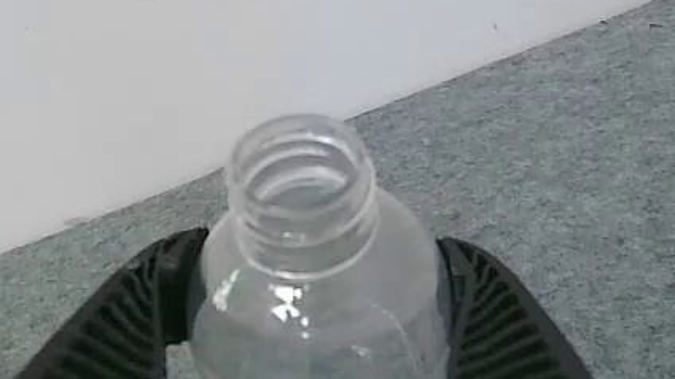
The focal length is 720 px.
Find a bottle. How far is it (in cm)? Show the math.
Pixel: (319, 327)
Edges: (199, 300), (449, 300)
Apparent size = 449 - 199 = 250 px
True size ≈ 4.0 cm
Depth = focal length * true size / apparent size = 720 * 4.0 / 250 = 11.5 cm
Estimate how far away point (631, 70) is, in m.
0.49
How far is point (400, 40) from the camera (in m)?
0.52
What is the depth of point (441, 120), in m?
0.50
